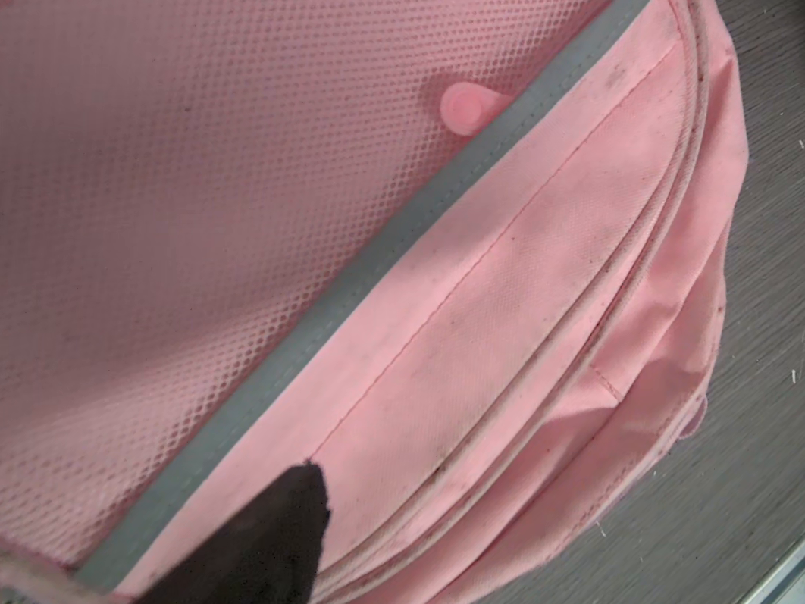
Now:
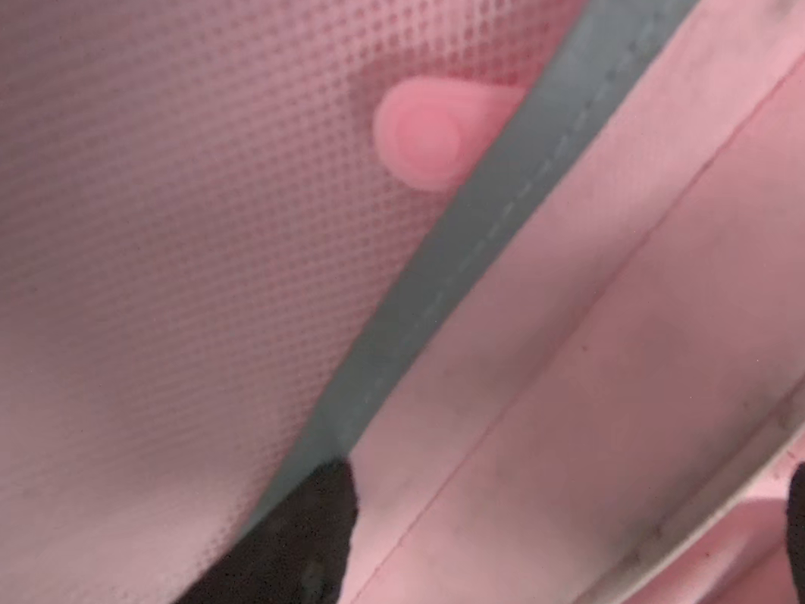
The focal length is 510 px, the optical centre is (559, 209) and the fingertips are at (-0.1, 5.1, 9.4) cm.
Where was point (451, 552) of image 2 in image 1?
[405, 396]
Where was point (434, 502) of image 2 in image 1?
[399, 356]
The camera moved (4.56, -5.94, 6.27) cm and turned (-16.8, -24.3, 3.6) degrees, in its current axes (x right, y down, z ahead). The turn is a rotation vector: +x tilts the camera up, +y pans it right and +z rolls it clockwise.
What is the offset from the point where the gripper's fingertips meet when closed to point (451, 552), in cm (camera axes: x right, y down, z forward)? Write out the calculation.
Same point in image 1: (405, 396)
Lens distortion: small
Without the rotation = (405, 396) rotated by (16.8, 24.3, -3.6) degrees = (636, 236)
Parallax in y = 236 - 552 = -316 px
Pixels from centre = 236 - 209 = 27 px
Depth = (focal length × move down - pixels from centre × move ahead) / parallax = (510 × (-5.94) - 27 × 6.27) / (-316) = (-3029.4 - 169.29) / (-316) = -3198.69 / (-316) = 10.1 cm
Right of the camera ≈ -2.2 cm
Down from the camera ≈ 6.4 cm
From the fingertips = (right, down, depth) - fingertips = (-2.2, 6.4, 10.1) - (-0.1, 5.1, 9.4) = (-2.1, 1.3, 0.7) cm
Between the fingers? maybe
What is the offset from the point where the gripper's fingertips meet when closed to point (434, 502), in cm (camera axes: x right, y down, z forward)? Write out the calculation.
Same point in image 1: (399, 356)
Lens distortion: small
Without the rotation = (399, 356) rotated by (16.8, 24.3, -3.6) degrees = (628, 201)
Parallax in y = 201 - 502 = -301 px
Pixels from centre = 201 - 209 = -8 px
Depth = (focal length × move down - pixels from centre × move ahead) / parallax = (510 × (-5.94) - (-8) × 6.27) / (-301) = (-3029.4 - (-50.16)) / (-301) = -2979.24 / (-301) = 9.9 cm
Right of the camera ≈ -2.4 cm
Down from the camera ≈ 5.4 cm
From the fingertips = (right, down, depth) - fingertips = (-2.4, 5.4, 9.9) - (-0.1, 5.1, 9.4) = (-2.3, 0.3, 0.5) cm
Between the fingers? maybe
